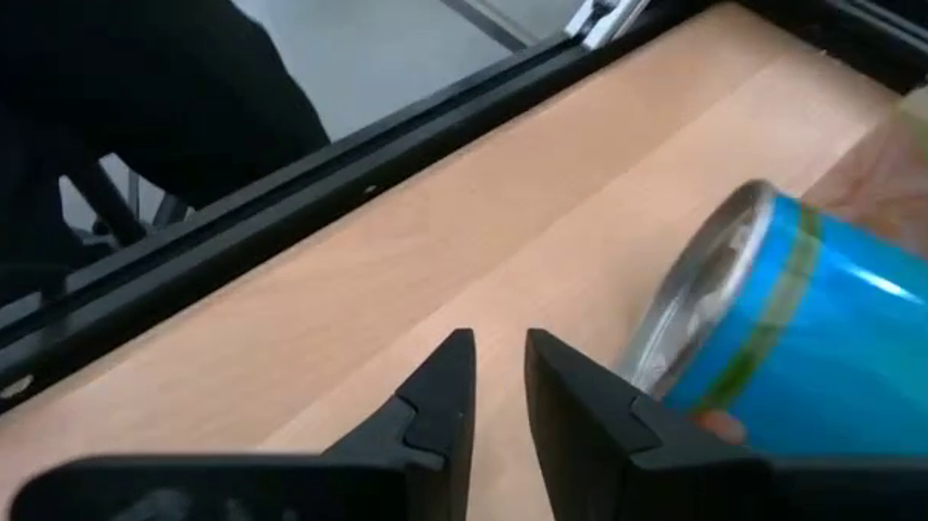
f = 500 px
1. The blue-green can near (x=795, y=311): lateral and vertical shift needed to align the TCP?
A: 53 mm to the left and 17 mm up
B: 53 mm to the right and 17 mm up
B
